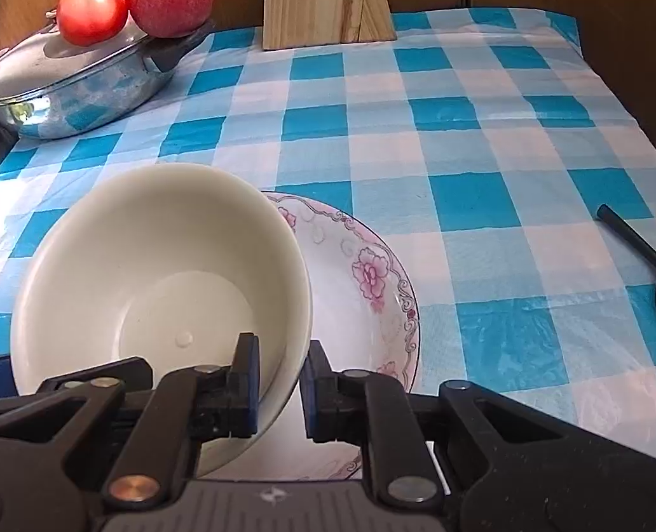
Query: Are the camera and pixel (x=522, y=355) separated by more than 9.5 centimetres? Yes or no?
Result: yes
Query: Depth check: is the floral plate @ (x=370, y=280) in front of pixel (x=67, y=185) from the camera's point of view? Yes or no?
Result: yes
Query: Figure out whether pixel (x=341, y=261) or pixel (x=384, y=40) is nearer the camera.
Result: pixel (x=341, y=261)
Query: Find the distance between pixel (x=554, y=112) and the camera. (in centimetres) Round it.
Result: 38 centimetres
